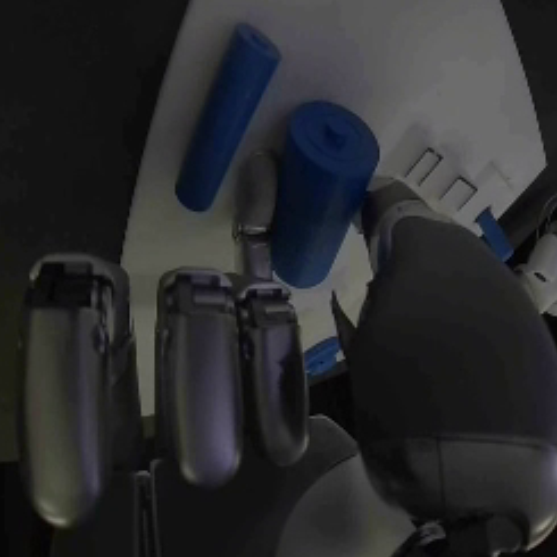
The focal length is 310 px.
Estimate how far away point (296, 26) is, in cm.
8.7
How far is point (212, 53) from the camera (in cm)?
8.0
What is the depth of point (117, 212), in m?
0.10
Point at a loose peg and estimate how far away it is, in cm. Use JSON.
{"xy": [223, 117], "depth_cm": 7.9}
